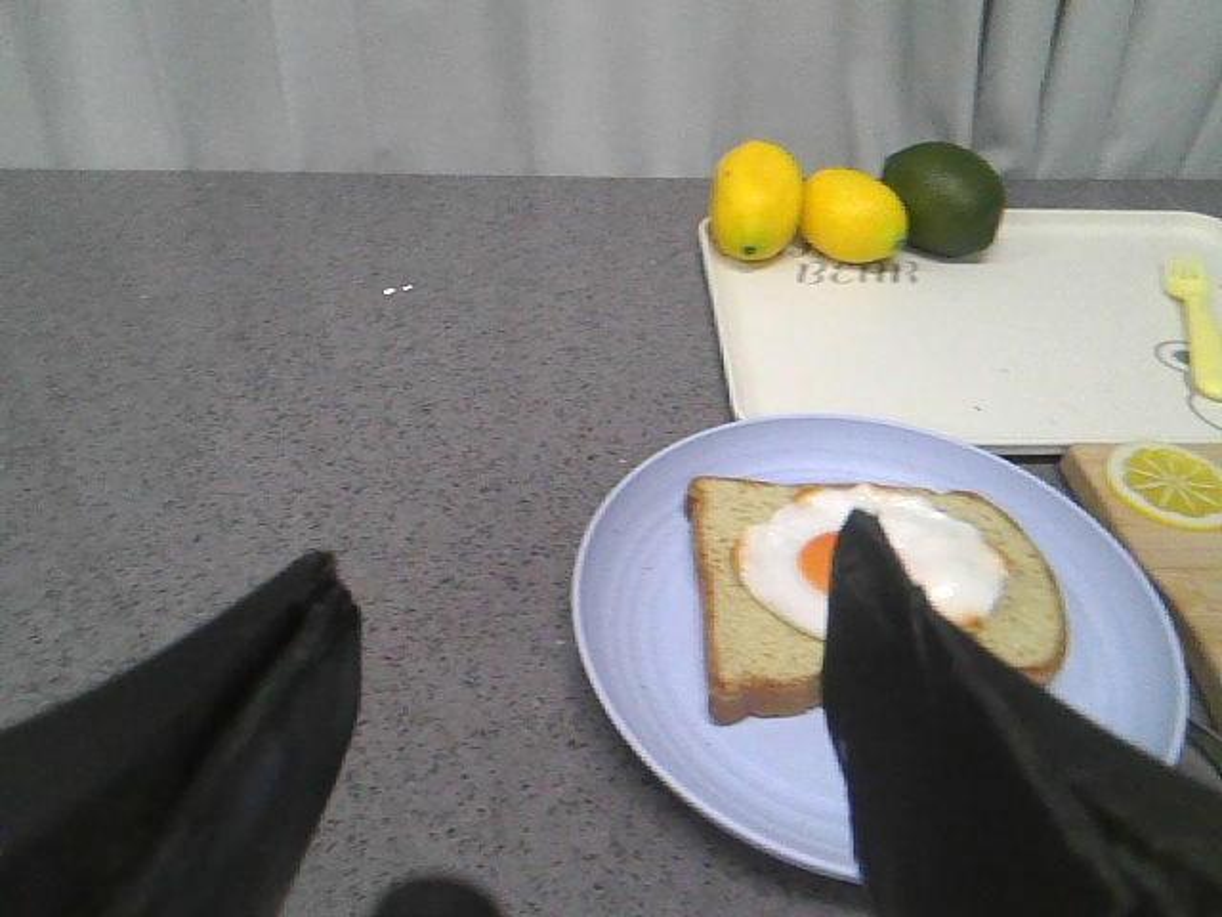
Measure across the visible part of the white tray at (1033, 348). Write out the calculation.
Physical size ≈ 27.9 cm
Edge pixels: (718, 332), (1182, 332)
Apparent size = 1182 − 718 = 464 px
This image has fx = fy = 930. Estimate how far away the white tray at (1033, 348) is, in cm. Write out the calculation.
Distance from the camera = focal length × physical size / apparent size = 930 × 27.9 / 464 = 55.9 cm
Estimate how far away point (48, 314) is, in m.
0.565
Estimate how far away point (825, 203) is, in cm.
60.4
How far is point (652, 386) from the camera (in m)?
0.516
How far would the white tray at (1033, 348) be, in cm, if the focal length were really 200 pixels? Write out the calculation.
Distance from the camera = focal length × physical size / apparent size = 200 × 27.9 / 464 = 12.0 cm
